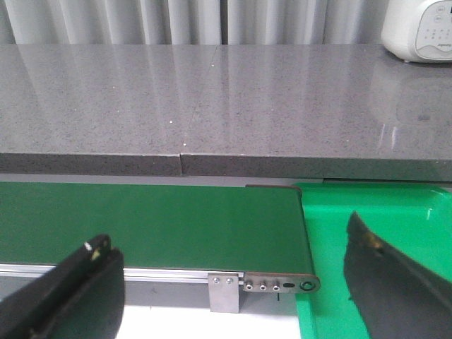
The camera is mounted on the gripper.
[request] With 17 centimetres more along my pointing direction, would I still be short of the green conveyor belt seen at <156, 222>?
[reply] yes
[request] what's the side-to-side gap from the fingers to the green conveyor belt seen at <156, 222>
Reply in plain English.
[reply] The horizontal offset in the image from the tool tip to the green conveyor belt seen at <156, 222> is 9.1 centimetres to the left.
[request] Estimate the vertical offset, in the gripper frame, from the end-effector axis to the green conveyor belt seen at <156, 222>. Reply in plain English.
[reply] The up/down offset of the green conveyor belt seen at <156, 222> from the tool axis, in the gripper's frame, is 15.7 centimetres down.
